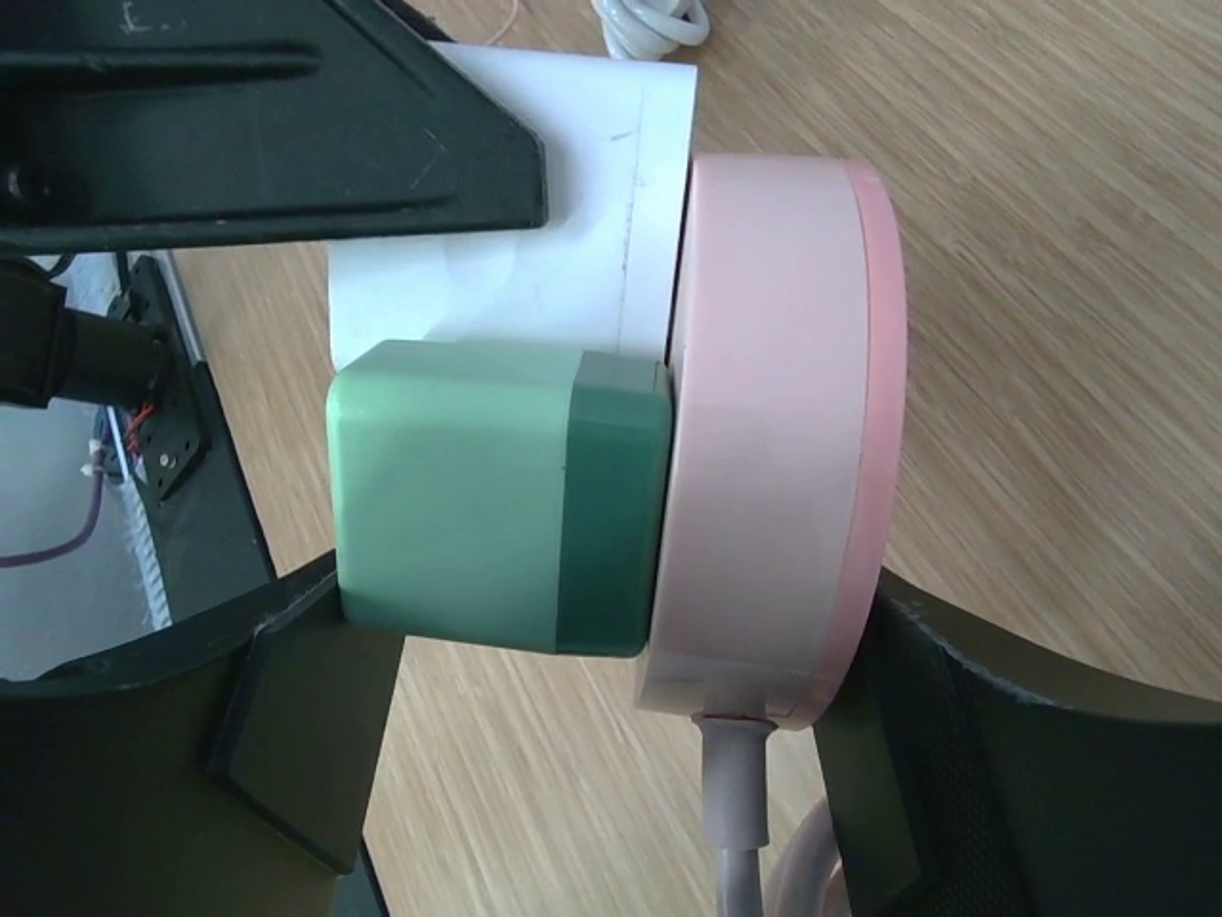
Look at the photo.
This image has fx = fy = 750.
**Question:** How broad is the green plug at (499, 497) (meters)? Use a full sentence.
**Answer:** The real-world width of the green plug at (499, 497) is close to 0.045 m.

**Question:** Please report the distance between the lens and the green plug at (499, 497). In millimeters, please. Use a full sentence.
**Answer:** The depth of the green plug at (499, 497) is 99 mm.

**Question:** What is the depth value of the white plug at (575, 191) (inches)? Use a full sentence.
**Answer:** The white plug at (575, 191) appears at a camera distance of 4.3 in.

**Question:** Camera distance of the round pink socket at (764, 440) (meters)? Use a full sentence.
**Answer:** The range from the camera to the round pink socket at (764, 440) is 0.093 m.

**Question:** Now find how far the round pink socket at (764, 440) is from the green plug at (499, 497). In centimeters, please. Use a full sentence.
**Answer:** The estimated distance from the round pink socket at (764, 440) to the green plug at (499, 497) is 3.5 cm.

